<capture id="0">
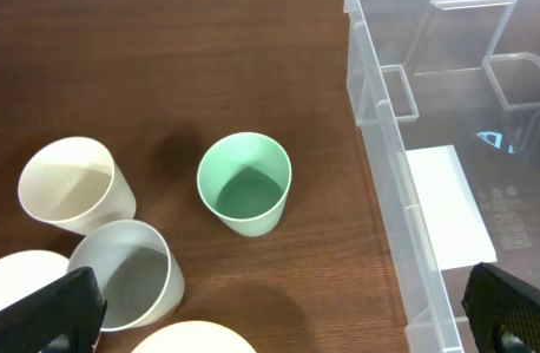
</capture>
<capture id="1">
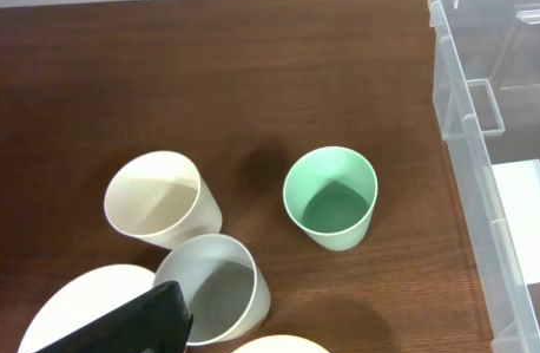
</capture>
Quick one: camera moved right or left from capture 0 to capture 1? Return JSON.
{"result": "left"}
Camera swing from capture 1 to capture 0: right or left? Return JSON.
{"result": "right"}
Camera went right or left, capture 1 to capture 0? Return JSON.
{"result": "right"}
